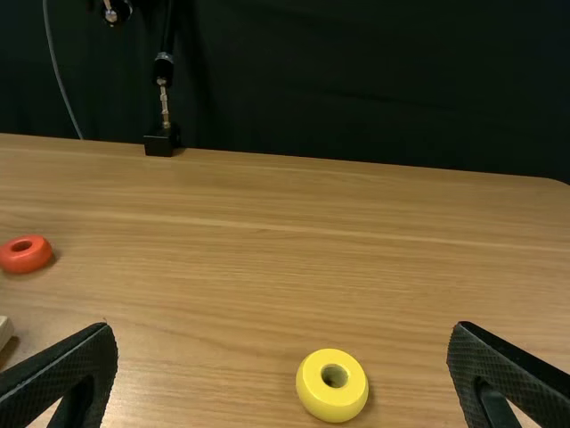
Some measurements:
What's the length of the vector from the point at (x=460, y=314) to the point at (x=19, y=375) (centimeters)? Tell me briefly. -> Just about 33.8 centimetres.
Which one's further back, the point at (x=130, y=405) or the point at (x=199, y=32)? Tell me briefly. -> Farther: the point at (x=199, y=32)
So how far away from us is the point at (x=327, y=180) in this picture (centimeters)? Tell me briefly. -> Its depth is about 54.2 centimetres.
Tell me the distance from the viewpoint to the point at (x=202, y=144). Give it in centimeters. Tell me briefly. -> Close to 73.3 centimetres.
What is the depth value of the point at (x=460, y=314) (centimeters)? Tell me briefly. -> Maybe 31.7 centimetres.
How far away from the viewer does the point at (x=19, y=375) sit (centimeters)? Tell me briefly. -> About 6.5 centimetres.
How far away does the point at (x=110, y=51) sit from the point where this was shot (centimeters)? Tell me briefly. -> Roughly 65.0 centimetres.
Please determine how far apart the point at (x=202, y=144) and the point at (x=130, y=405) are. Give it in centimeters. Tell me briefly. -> approx 58.0 centimetres
